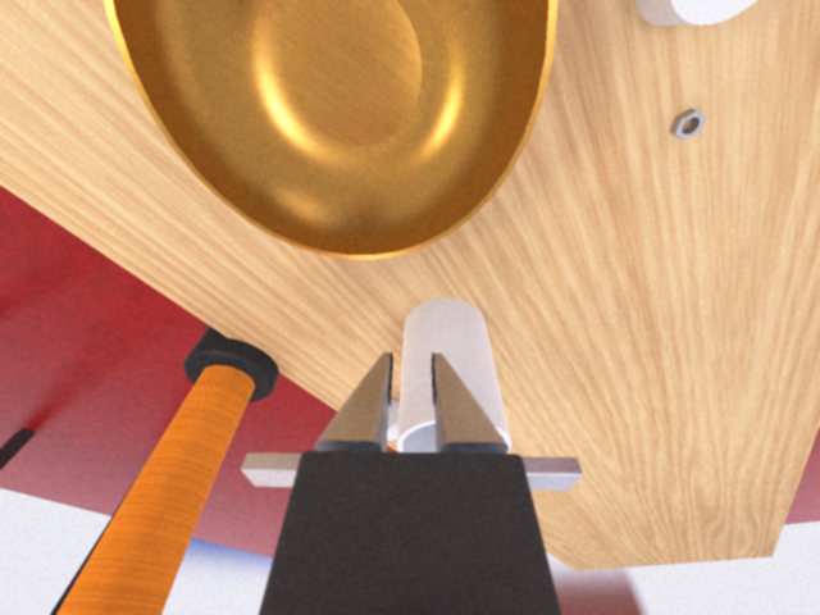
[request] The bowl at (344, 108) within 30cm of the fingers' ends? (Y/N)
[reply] Y
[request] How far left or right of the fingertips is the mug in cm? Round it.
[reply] 4cm right
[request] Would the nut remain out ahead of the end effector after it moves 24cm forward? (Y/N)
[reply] N
